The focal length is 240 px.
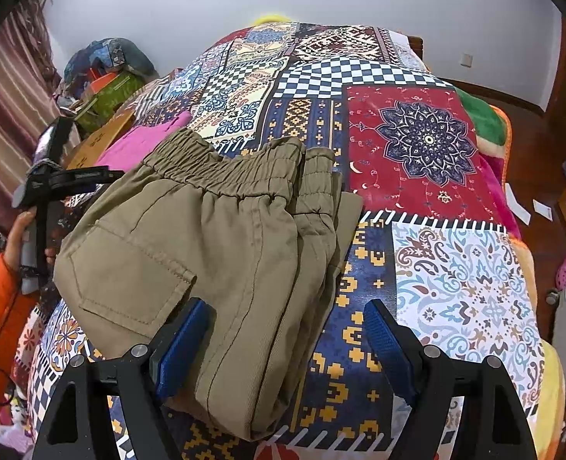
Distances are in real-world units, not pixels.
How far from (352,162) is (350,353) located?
0.542 feet

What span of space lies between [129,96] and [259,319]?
1.849m

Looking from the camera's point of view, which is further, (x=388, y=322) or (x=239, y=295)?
(x=239, y=295)

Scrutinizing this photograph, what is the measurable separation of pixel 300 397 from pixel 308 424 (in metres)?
0.017

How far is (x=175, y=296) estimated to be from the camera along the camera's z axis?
0.119 meters

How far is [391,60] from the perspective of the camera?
1.051 ft

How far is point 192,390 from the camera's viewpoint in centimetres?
8.5

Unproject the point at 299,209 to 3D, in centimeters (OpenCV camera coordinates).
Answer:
(1.1, -1.4, 16.4)

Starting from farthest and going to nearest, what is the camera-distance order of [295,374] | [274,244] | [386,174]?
[386,174] > [274,244] > [295,374]

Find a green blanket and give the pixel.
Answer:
(484, 117)

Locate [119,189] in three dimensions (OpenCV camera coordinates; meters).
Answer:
(-0.146, -0.038, 0.175)

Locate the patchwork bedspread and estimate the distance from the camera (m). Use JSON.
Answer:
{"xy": [464, 279], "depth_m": 0.132}

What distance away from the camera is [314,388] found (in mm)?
109

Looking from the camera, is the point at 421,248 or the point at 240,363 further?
the point at 421,248

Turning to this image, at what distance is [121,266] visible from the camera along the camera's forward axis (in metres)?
0.124

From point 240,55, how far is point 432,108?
48.5 centimetres

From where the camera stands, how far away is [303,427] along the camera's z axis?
9.2cm

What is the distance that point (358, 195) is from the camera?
190mm

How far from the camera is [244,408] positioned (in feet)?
0.260
